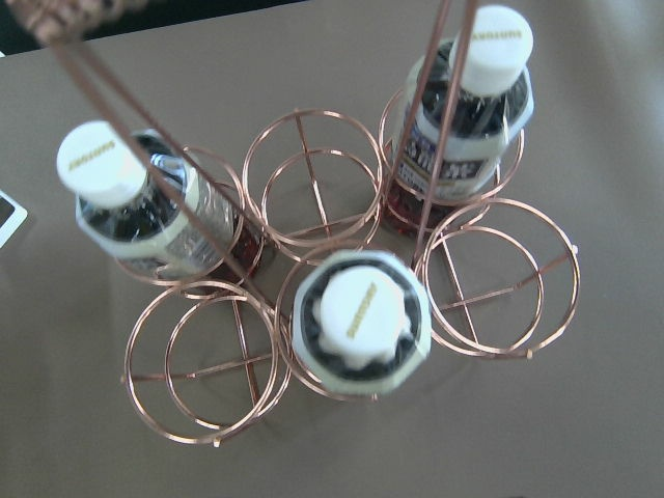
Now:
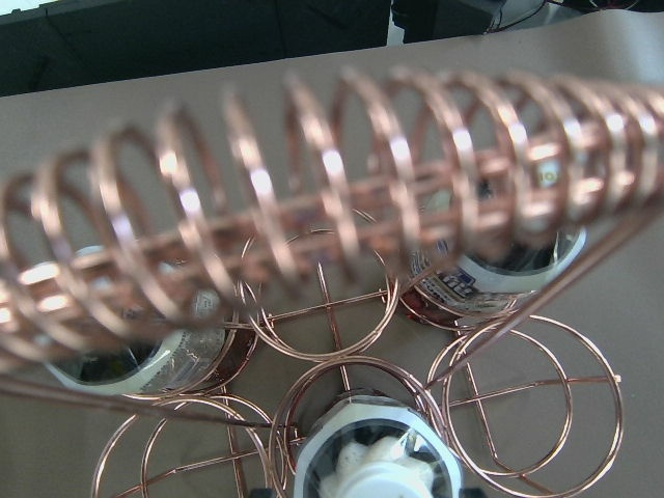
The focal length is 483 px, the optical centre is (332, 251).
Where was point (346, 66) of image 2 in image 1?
out of view
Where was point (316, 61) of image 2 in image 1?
out of view
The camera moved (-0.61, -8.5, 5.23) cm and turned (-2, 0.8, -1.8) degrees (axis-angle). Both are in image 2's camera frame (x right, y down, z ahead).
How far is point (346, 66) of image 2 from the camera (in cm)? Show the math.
In image 1: out of view, so can't triangulate
Estimated depth ≈ 40.6 cm
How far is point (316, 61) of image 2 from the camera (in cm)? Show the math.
In image 1: out of view, so can't triangulate
Estimated depth ≈ 40.7 cm
